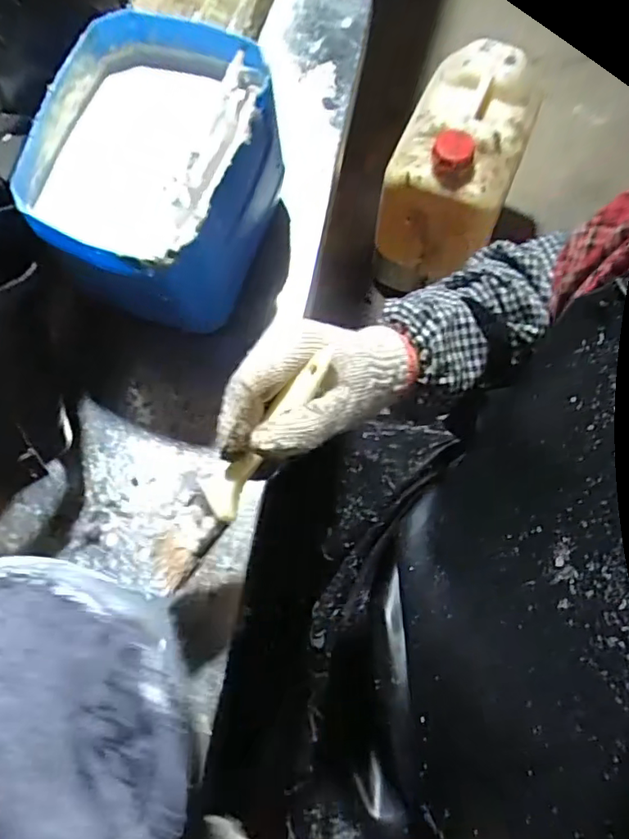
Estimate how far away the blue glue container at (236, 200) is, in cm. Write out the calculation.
Edges: (210, 24), (102, 296)
Actual span ≈ 22.2 cm
Span in pixels = √((210 − 102)² + (296 − 24)²) = 293 px
Focal length ≈ 580 px
Distance from the camera = focal length × actual span / span in pixels = 580 × 22.2 / 293 = 43.9 cm
